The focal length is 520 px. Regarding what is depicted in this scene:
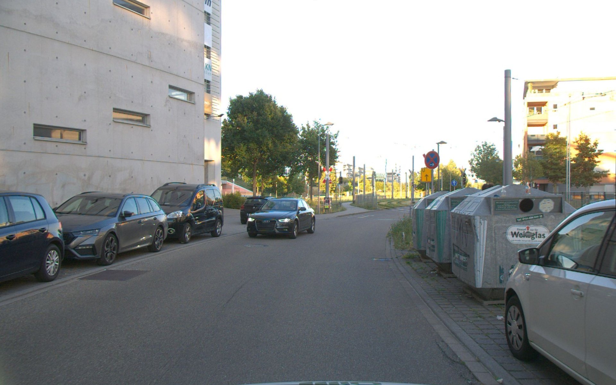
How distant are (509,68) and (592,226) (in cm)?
2048

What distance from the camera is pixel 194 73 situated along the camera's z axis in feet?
86.0

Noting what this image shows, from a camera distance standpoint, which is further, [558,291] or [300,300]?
[300,300]

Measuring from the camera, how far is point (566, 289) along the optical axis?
3847 mm

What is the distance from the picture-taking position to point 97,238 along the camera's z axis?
1053 cm

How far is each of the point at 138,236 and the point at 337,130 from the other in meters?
53.1

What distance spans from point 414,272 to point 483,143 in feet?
240

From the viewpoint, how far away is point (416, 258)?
507 inches

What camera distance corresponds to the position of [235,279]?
9.28 metres

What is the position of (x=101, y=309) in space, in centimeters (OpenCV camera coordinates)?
(-275, 148, 672)

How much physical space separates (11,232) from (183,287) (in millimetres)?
2614

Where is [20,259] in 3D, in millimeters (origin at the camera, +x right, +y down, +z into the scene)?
(-4410, 1002, 7812)

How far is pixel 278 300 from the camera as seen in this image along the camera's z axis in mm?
7526

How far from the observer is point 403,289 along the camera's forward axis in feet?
28.5

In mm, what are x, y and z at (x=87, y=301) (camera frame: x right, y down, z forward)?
(-3161, 1495, 7264)

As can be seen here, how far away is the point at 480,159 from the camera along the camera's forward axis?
78.5m

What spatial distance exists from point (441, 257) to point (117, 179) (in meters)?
15.8

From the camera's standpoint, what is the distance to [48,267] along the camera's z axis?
28.4ft

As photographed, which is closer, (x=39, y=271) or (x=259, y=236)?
(x=39, y=271)

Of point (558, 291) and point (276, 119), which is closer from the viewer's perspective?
point (558, 291)

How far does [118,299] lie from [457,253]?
17.0 feet

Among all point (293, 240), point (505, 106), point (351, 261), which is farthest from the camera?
point (505, 106)

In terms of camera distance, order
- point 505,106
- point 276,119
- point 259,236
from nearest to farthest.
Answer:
1. point 259,236
2. point 505,106
3. point 276,119
